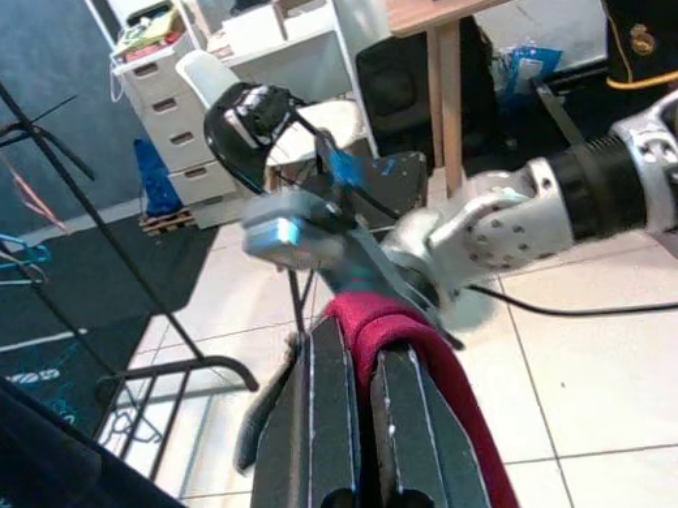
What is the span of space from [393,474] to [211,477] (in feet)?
4.009

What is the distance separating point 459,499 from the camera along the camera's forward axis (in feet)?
0.219

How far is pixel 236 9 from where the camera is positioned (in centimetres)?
180.6

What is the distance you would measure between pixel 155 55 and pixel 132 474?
1378 millimetres

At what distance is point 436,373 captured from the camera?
3.82 inches

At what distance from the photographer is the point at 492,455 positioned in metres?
0.095

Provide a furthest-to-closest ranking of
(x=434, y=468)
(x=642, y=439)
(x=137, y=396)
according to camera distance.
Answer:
1. (x=137, y=396)
2. (x=642, y=439)
3. (x=434, y=468)

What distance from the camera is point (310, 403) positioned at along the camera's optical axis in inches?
3.09

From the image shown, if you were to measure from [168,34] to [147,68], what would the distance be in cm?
13.5

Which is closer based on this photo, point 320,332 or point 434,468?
point 434,468

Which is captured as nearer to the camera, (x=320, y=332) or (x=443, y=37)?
(x=320, y=332)

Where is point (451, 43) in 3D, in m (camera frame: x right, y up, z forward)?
(0.244, 0.459, 1.162)

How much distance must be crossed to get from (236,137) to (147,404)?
76.8cm

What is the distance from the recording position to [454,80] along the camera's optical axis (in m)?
1.189

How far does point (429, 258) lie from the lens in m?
0.333

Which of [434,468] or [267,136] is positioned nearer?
[434,468]

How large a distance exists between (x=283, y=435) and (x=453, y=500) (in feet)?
0.081

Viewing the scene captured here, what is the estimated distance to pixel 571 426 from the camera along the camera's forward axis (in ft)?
3.368

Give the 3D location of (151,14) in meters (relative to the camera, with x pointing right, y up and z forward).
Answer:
(-0.672, 0.859, 1.863)

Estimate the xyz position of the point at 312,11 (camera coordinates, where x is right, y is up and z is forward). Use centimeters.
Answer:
(-8.9, 79.8, 173.0)

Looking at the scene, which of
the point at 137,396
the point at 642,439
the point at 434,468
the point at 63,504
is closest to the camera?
the point at 434,468

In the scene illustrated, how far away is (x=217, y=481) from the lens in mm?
1148

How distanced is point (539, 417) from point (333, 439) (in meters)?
1.104
